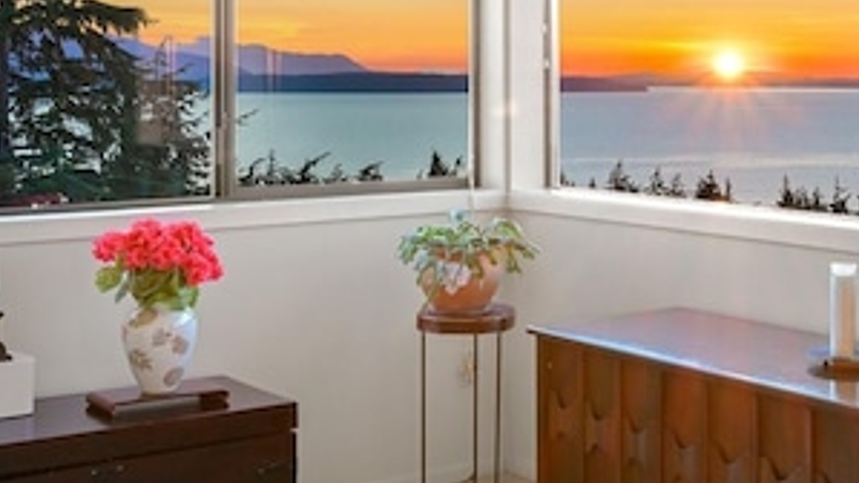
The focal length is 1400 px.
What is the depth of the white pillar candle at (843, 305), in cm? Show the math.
Edge pixels: (843, 262), (842, 359)
Physical size ≈ 21.9 cm
Apparent size = √((843 - 842)² + (359 - 262)²) = 97 px
Distance = focal length · physical size / apparent size = 1400 · 21.9 / 97 = 316.1 cm
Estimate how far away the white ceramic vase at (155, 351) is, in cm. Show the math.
Edge pixels: (157, 305), (157, 395)
Physical size ≈ 23.0 cm
Apparent size = 395 - 305 = 90 px
Distance = focal length · physical size / apparent size = 1400 · 23.0 / 90 = 357.8 cm
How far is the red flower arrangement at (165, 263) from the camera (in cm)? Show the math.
Edge pixels: (94, 261), (222, 261)
Physical size ≈ 32.6 cm
Apparent size = 222 - 94 = 128 px
Distance = focal length · physical size / apparent size = 1400 · 32.6 / 128 = 356.6 cm
